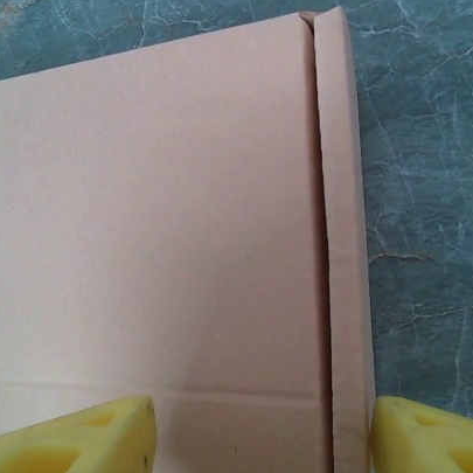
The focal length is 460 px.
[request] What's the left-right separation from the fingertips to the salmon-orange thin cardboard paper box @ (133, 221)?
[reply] Estimate: 2.7 centimetres left.
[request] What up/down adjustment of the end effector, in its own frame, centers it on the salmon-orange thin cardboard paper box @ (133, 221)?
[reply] It's 3.5 centimetres up.
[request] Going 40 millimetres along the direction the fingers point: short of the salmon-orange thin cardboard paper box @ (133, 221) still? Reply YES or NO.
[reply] NO
